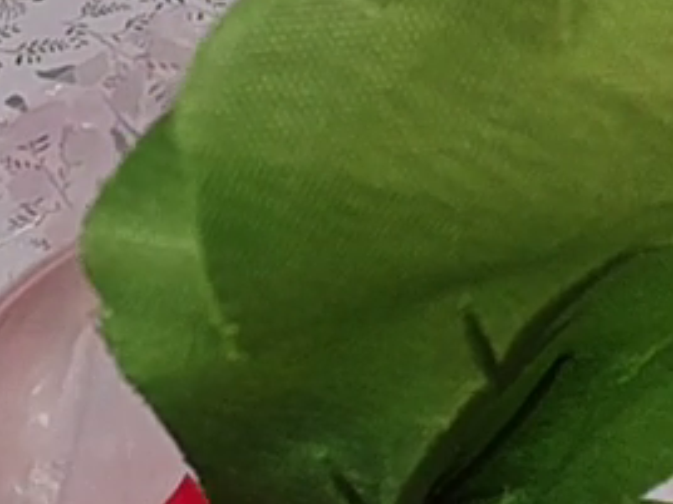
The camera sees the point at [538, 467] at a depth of 2.7 inches.
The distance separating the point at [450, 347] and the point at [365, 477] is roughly 0.6 inches.
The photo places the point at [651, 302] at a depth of 2.5 inches.
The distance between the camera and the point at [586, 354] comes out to 2.6 inches.
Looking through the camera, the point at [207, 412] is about 2.6 inches away.
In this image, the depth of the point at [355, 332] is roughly 2.4 inches.
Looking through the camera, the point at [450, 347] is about 2.5 inches away.
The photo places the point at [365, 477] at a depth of 2.8 inches.
